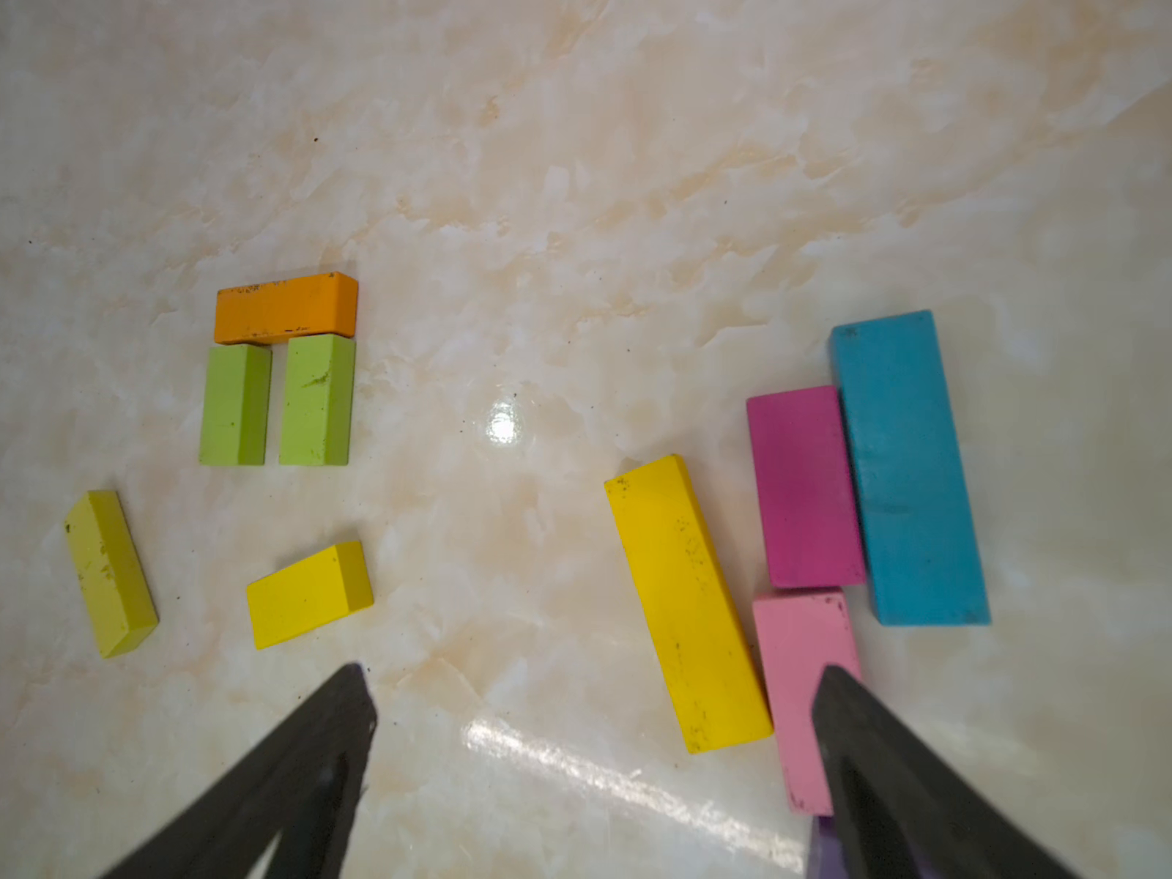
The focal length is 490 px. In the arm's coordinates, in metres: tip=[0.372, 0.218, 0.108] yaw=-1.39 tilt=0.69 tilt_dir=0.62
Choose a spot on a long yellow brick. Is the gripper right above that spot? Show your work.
Long yellow brick: at (686, 603)
Going straight down, the gripper lands at: (682, 618)
Offset right in the picture ≈ 0.002 m
Offset up in the picture ≈ 0.005 m
Picture right, in the arm's axes = (cos(yaw), sin(yaw)) = (cos(-1.39), sin(-1.39)) = (0.180, -0.984)
Picture up, in the arm's axes = (-sin(yaw), cos(yaw)) = (0.984, 0.180)
Move = offset right × picture right + offset up × picture up = 0.002 × (0.180, -0.984) + 0.005 × (0.984, 0.180) = (0.005, -0.001) m
Target = tip + move = (0.372, 0.218) + (0.005, -0.001) = (0.377, 0.217) m
Length of the move = √(0.005² + (-0.001)²) = 0.005 m
Lined up (within 0.02 m)? 0.005 < 0.02, so yes
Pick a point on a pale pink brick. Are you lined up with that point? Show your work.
Pale pink brick: at (802, 669)
Going straight down, the gripper lands at: (682, 618)
Offset right in the picture ≈ 0.038 m
Offset up in the picture ≈ -0.012 m
Picture right, in the arm's axes = (cos(yaw), sin(yaw)) = (cos(-1.39), sin(-1.39)) = (0.180, -0.984)
Picture up, in the arm's axes = (-sin(yaw), cos(yaw)) = (0.984, 0.180)
Move = offset right × picture right + offset up × picture up = 0.038 × (0.180, -0.984) + (-0.012) × (0.984, 0.180) = (-0.005, -0.040) m
Target = tip + move = (0.372, 0.218) + (-0.005, -0.040) = (0.367, 0.178) m
Length of the move = √((-0.005)² + (-0.040)²) = 0.040 m
Lined up (within 0.02 m)? 0.040 ≥ 0.02, so no
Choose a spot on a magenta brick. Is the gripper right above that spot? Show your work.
Magenta brick: at (802, 486)
Going straight down, the gripper lands at: (682, 618)
Offset right in the picture ≈ 0.041 m
Offset up in the picture ≈ 0.042 m
Picture right, in the arm's axes = (cos(yaw), sin(yaw)) = (cos(-1.39), sin(-1.39)) = (0.180, -0.984)
Picture up, in the arm's axes = (-sin(yaw), cos(yaw)) = (0.984, 0.180)
Move = offset right × picture right + offset up × picture up = 0.041 × (0.180, -0.984) + 0.042 × (0.984, 0.180) = (0.049, -0.033) m
Target = tip + move = (0.372, 0.218) + (0.049, -0.033) = (0.421, 0.185) m
Length of the move = √(0.049² + (-0.033)²) = 0.059 m
Lined up (within 0.02 m)? 0.059 ≥ 0.02, so no
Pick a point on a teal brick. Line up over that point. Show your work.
Teal brick: at (907, 472)
Going straight down, the gripper lands at: (682, 618)
Offset right in the picture ≈ 0.071 m
Offset up in the picture ≈ 0.046 m
Picture right, in the arm's axes = (cos(yaw), sin(yaw)) = (cos(-1.39), sin(-1.39)) = (0.180, -0.984)
Picture up, in the arm's axes = (-sin(yaw), cos(yaw)) = (0.984, 0.180)
Move = offset right × picture right + offset up × picture up = 0.071 × (0.180, -0.984) + 0.046 × (0.984, 0.180) = (0.058, -0.062) m
Target = tip + move = (0.372, 0.218) + (0.058, -0.062) = (0.430, 0.156) m
Length of the move = √(0.058² + (-0.062)²) = 0.085 m
Lined up before the move (within 0.02 m)? 0.085 ≥ 0.02, so no
